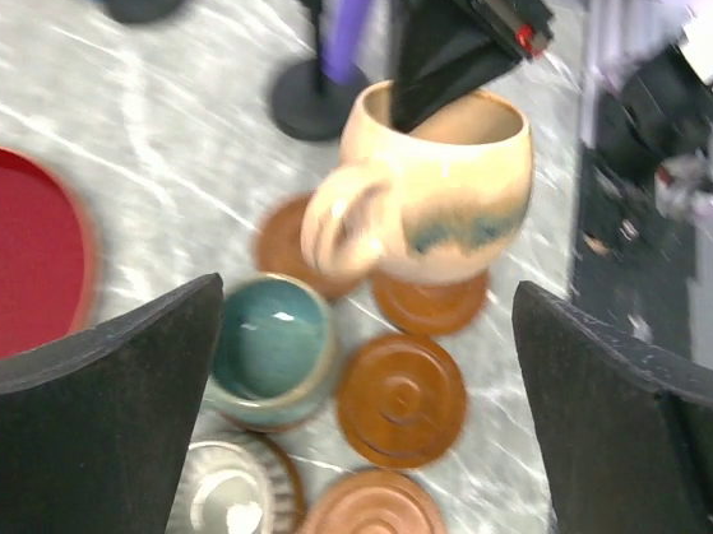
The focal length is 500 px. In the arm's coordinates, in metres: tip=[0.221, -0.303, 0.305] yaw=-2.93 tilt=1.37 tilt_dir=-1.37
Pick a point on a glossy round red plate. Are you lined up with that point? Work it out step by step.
Glossy round red plate: pixel (38, 250)
Where the gripper would land if lowered straight down: (357, 418)
Error right in the image ≈ -0.289 m
Error up in the image ≈ 0.134 m
Image right, in the arm's axes = (cos(yaw), sin(yaw)) = (cos(-2.93), sin(-2.93)) = (-0.978, -0.210)
Image up, in the arm's axes = (-sin(yaw), cos(yaw)) = (0.210, -0.978)
Move = error right × image right + error up × image up = -0.289 × (-0.978, -0.210) + 0.134 × (0.210, -0.978) = (0.311, -0.070) m
New position = tip + move = (0.221, -0.303) + (0.311, -0.070) = (0.532, -0.373) m
Distance to move = √(0.311² + (-0.070)²) = 0.319 m
Lined up (within 0.02 m)? 0.319 ≥ 0.02, so no
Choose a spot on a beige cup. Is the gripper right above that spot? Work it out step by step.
Beige cup: pixel (424, 205)
Where the gripper would land if lowered straight down: (357, 418)
Error right in the image ≈ 0.025 m
Error up in the image ≈ 0.061 m
Image right, in the arm's axes = (cos(yaw), sin(yaw)) = (cos(-2.93), sin(-2.93)) = (-0.978, -0.210)
Image up, in the arm's axes = (-sin(yaw), cos(yaw)) = (0.210, -0.978)
Move = error right × image right + error up × image up = 0.025 × (-0.978, -0.210) + 0.061 × (0.210, -0.978) = (-0.012, -0.065) m
New position = tip + move = (0.221, -0.303) + (-0.012, -0.065) = (0.209, -0.368) m
Distance to move = √((-0.012)² + (-0.065)²) = 0.066 m
Lined up (within 0.02 m)? 0.066 ≥ 0.02, so no
